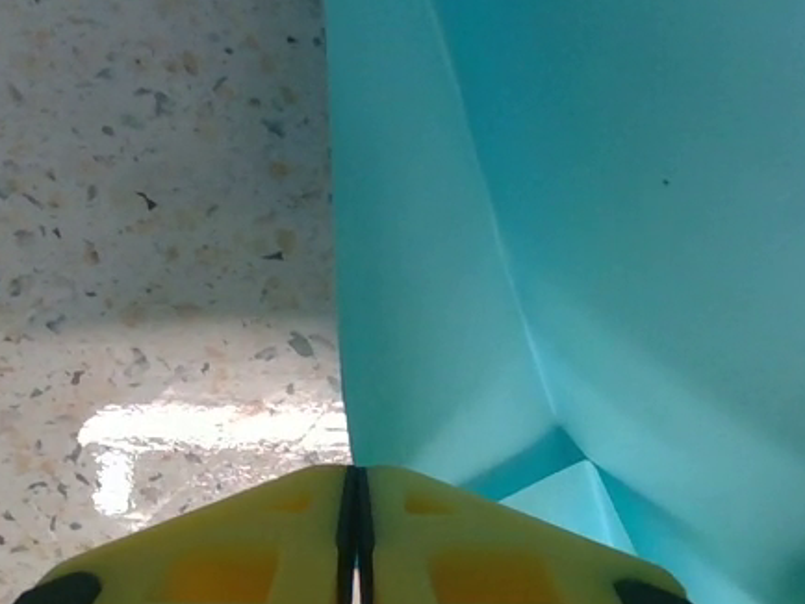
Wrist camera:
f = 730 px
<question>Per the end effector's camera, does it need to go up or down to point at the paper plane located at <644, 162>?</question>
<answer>up</answer>
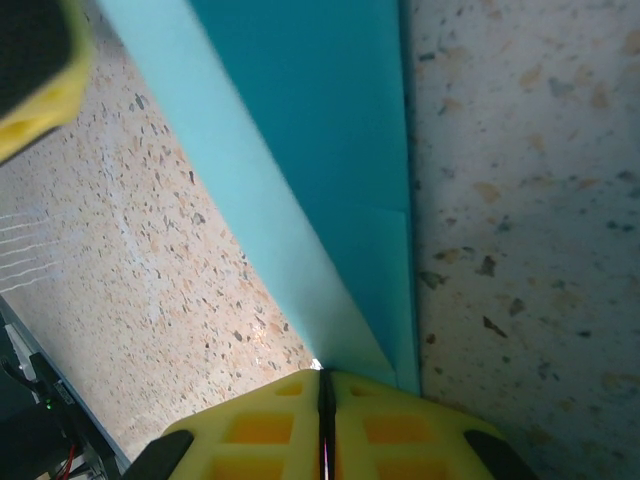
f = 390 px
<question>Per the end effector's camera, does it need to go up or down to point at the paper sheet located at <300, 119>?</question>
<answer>up</answer>
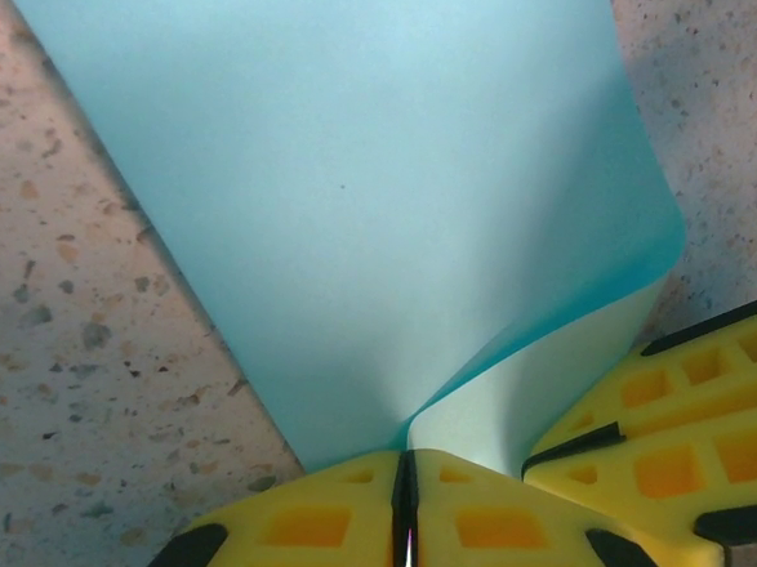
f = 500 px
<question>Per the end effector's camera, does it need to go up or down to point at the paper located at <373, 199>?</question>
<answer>up</answer>
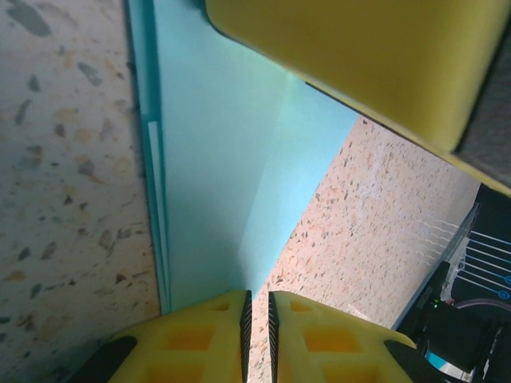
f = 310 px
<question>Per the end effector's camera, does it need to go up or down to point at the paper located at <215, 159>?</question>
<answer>up</answer>
